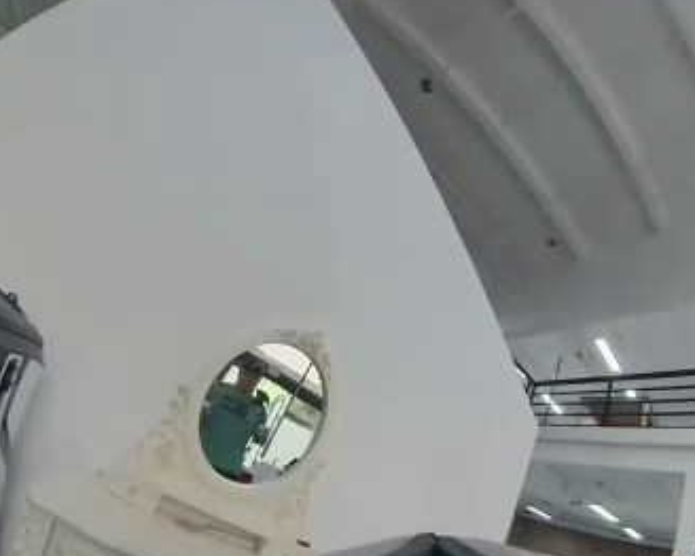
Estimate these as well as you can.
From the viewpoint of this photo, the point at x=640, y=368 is 466.4 centimeters away.
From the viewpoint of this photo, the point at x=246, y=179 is 151.2 centimeters away.
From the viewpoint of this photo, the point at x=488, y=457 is 157.8 centimeters away.
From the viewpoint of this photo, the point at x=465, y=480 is 145.0 centimeters away.
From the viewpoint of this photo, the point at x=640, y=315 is 430.1 centimeters away.
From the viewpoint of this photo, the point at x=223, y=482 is 102.9 centimeters away.
